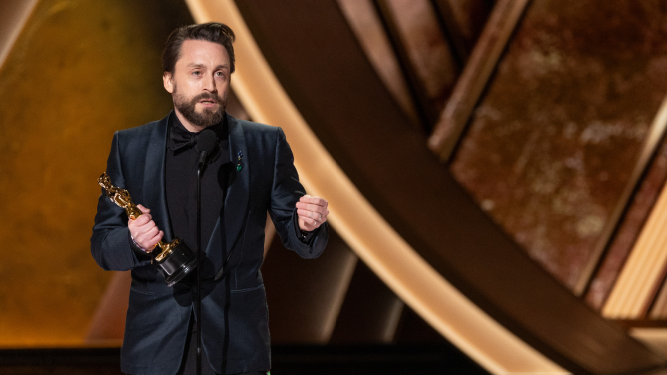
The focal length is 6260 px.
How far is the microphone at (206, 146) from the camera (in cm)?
1645.9
